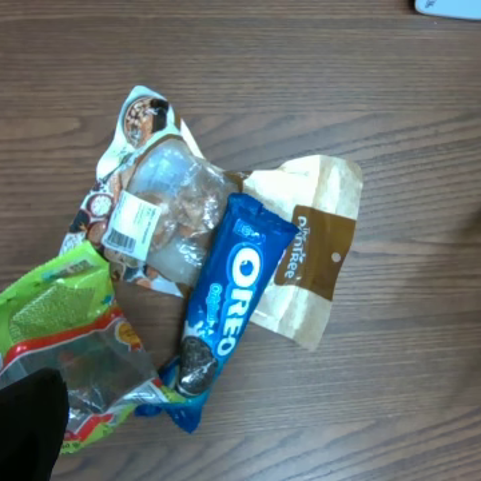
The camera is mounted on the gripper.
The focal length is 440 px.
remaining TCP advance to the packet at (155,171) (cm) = 24.7
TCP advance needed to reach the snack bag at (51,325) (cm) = 18.0
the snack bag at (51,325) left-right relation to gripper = left
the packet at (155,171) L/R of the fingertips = left
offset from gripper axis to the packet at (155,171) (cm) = 10.1 to the left / 2.5 down
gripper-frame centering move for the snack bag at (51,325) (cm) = 17.0 to the left / 11.7 down
